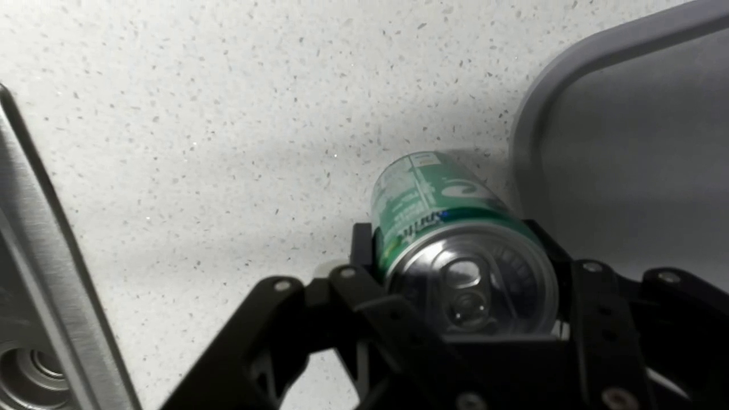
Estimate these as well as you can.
Prompt: Which is farther from the spot the photo was taken from, the surface at (343, 80) or the green can seen at (433, 196)?
Response: The surface at (343, 80).

Prompt: Judge whether the pale counter seen at (228, 142) lies more than 20 centimeters away from the camera. (yes/no)
Response: Yes.

Prompt: Quick one: depth of the steel double sink seen at (45, 245)? A rough figure will do.
Response: 27 centimeters.

Prompt: Is the surface at (53, 295) at a shallower depth than the surface at (280, 103)? (yes/no)
Response: No.

Prompt: Does the grey tray seen at (626, 148) fall at a range of less than 30 centimeters from the camera? (yes/no)
Response: Yes.

